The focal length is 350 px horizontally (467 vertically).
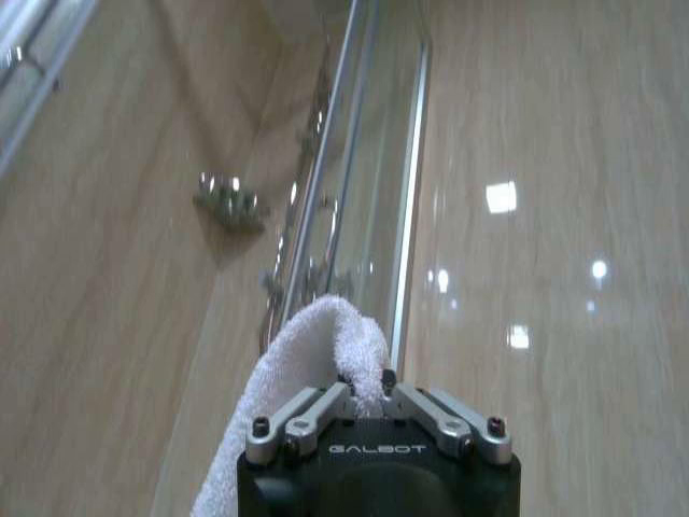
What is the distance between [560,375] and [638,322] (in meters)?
0.192

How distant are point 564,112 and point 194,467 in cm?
145.4

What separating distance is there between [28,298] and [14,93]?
410 millimetres

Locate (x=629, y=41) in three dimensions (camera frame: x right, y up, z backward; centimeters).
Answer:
(83.5, 50.4, -103.1)

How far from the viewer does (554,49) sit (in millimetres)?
1135

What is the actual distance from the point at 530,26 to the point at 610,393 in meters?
0.954

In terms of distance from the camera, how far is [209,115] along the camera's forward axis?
4.853 ft

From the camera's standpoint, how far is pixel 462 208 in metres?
1.097

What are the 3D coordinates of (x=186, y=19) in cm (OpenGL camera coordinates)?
(-65.8, 75.0, -139.7)

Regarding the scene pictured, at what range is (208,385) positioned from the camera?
127.5cm

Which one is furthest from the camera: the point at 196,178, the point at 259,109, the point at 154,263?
the point at 259,109

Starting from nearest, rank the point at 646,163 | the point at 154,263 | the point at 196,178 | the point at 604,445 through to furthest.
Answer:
the point at 604,445, the point at 646,163, the point at 154,263, the point at 196,178

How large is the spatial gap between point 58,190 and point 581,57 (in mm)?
1605

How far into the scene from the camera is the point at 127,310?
45.57 inches

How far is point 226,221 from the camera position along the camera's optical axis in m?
1.493

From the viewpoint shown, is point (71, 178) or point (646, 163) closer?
point (646, 163)

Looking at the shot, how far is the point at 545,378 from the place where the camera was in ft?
2.755

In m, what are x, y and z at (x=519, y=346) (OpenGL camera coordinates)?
(0.437, -0.153, -0.890)

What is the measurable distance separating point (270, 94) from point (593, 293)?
1.576m

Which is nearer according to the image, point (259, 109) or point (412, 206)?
point (412, 206)

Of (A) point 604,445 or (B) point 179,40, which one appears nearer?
(A) point 604,445

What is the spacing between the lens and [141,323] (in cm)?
120.0

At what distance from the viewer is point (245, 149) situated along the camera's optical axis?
5.471 ft
